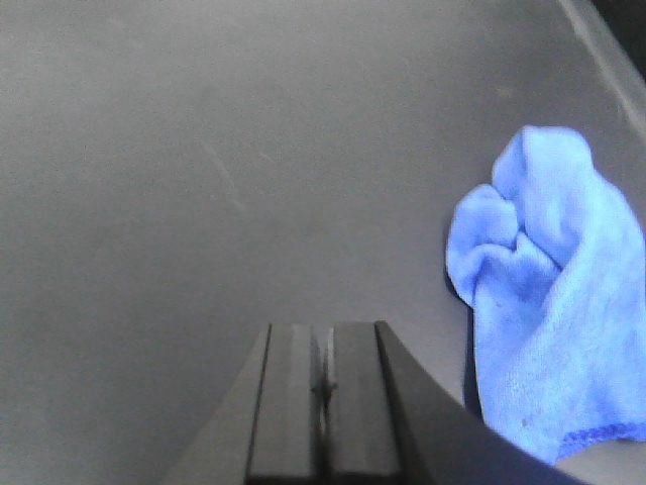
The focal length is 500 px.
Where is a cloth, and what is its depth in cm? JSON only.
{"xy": [546, 245], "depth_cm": 23.7}
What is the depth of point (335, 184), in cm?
31.4
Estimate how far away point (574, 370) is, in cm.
21.5
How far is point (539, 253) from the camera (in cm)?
23.7
